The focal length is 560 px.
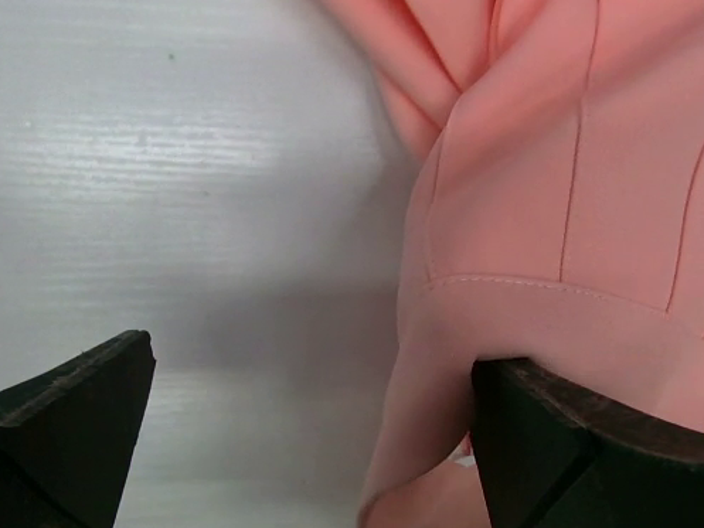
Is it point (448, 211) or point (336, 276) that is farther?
point (336, 276)

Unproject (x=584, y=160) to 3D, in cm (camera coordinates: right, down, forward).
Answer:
(5.6, -2.5, 13.7)

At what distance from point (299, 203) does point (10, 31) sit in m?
0.104

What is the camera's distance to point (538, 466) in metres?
0.095

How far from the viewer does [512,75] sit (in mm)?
150

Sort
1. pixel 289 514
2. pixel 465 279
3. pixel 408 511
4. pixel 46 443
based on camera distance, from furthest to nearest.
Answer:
pixel 289 514, pixel 408 511, pixel 465 279, pixel 46 443

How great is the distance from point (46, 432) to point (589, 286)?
0.391 ft

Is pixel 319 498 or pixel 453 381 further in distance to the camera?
pixel 319 498

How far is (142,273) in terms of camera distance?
180 mm

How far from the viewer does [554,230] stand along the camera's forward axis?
132 mm

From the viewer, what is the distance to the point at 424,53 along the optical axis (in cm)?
17.2

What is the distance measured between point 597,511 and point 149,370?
0.369 feet

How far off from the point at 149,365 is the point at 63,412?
5.0 cm

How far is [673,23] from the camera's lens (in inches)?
6.00

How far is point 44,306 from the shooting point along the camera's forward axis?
0.178 metres

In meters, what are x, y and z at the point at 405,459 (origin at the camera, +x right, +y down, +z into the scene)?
(0.014, 0.049, 0.137)

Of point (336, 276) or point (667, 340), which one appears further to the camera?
point (336, 276)

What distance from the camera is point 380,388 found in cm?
19.6

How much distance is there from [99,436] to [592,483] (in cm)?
9.4

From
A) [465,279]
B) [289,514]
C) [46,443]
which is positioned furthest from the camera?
[289,514]

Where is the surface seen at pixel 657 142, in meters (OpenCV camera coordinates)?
(0.078, -0.031, 0.143)

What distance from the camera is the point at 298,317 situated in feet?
0.619

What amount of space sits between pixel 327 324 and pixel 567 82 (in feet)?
0.339
